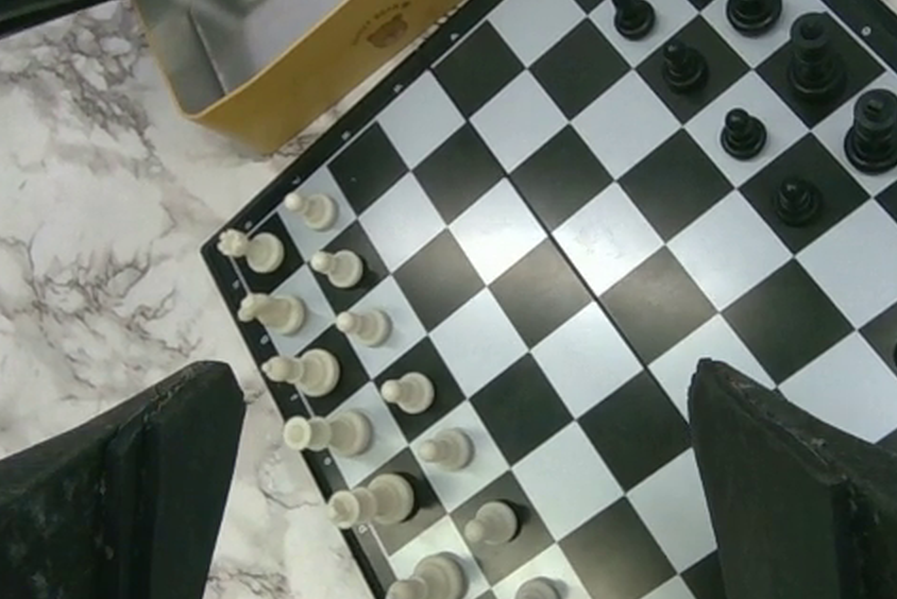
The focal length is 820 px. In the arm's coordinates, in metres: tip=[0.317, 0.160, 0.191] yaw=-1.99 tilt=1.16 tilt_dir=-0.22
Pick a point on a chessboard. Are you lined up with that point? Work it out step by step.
Chessboard: pixel (671, 169)
Where the gripper would land if it went straight down: (657, 424)
Offset right in the picture ~ 0.011 m
Offset up in the picture ~ 0.093 m
Picture right, in the arm's axes = (cos(yaw), sin(yaw)) = (cos(-1.99), sin(-1.99)) = (-0.407, -0.913)
Picture up, in the arm's axes = (-sin(yaw), cos(yaw)) = (0.913, -0.407)
Move = offset right * picture right + offset up * picture up = 0.011 * (-0.407, -0.913) + 0.093 * (0.913, -0.407) = (0.080, -0.048) m
Goal = tip + move = (0.317, 0.160) + (0.080, -0.048) = (0.397, 0.112) m
Distance to move = sqrt(0.080**2 + (-0.048)**2) = 0.093 m
Lined up (within 0.02 m)? 0.093 >= 0.02, so no
